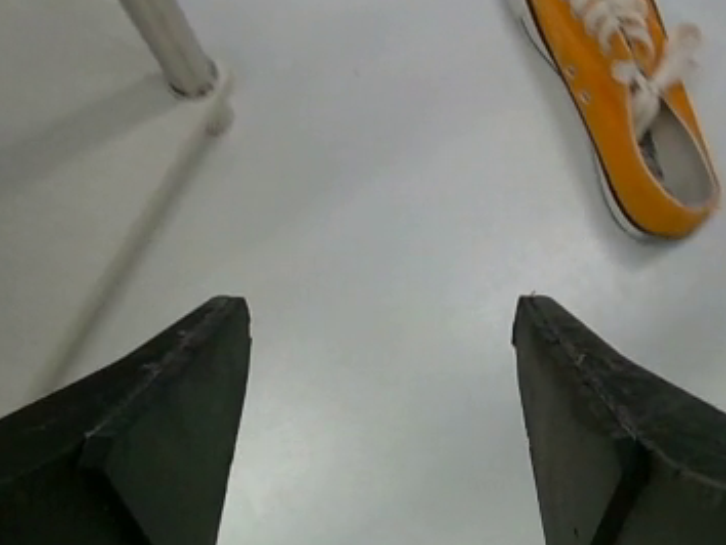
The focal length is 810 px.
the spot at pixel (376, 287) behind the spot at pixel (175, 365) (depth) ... 39.6 cm
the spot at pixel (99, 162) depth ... 45.9 cm
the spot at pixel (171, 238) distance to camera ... 51.6 cm
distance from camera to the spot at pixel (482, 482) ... 47.9 cm
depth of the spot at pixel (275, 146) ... 52.5 cm
